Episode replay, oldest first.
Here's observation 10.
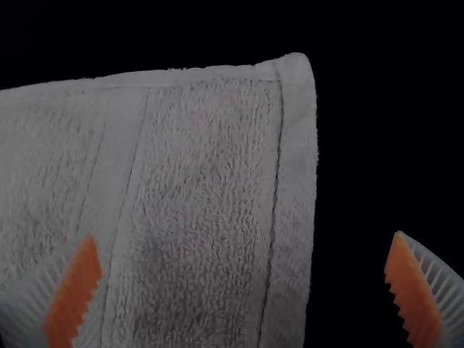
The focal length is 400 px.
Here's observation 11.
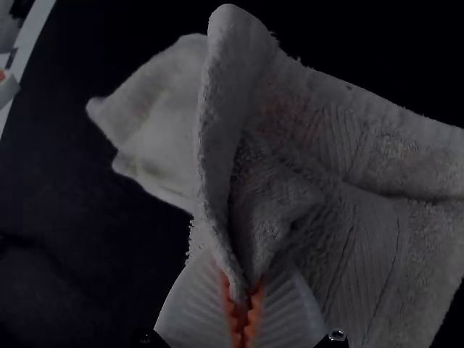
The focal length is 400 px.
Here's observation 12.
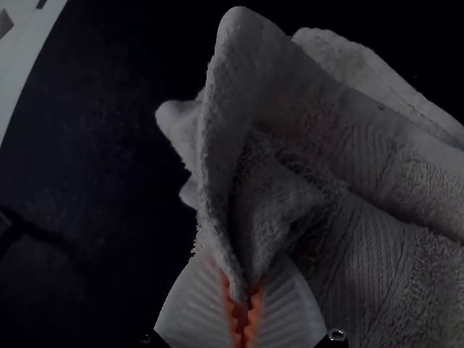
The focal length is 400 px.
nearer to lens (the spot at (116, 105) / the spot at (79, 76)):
The spot at (116, 105).
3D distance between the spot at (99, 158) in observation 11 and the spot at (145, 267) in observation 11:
124 millimeters.
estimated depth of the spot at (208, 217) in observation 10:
138 millimeters.
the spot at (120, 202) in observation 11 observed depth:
333 millimeters.
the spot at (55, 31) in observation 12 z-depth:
440 millimeters.
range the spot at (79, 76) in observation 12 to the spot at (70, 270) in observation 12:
194 millimeters.
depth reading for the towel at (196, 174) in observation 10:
144 millimeters.
